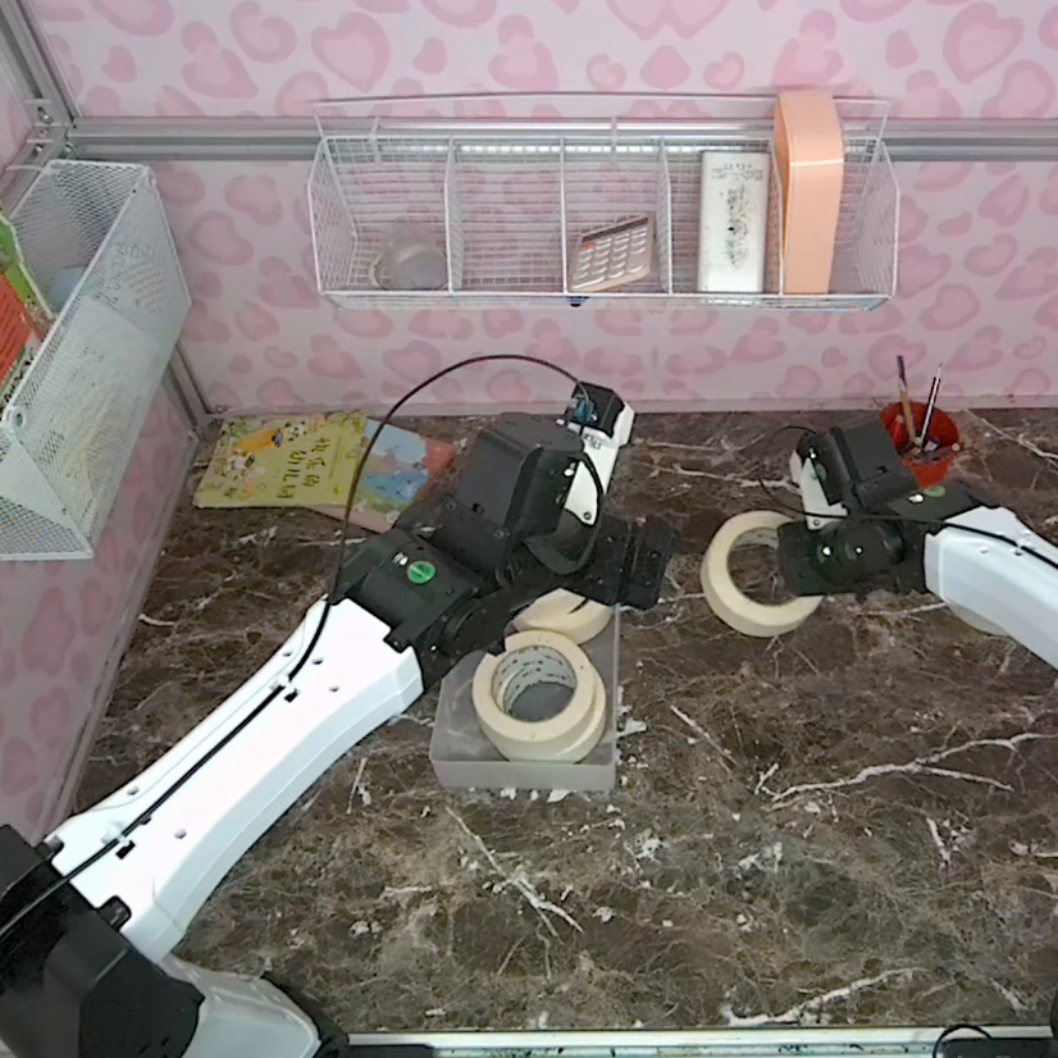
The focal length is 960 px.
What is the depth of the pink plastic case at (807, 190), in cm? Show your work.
Edges: (807, 89), (807, 292)
True span ≈ 18.2 cm
Span in pixels = 292 - 89 = 203 px
Distance = focal length * true span / span in pixels = 960 * 18.2 / 203 = 86.1 cm
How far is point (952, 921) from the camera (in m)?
0.837
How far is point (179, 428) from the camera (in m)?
1.251
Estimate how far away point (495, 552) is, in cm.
56.1
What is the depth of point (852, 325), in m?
1.185
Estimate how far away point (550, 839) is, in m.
0.883
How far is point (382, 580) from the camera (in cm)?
52.8
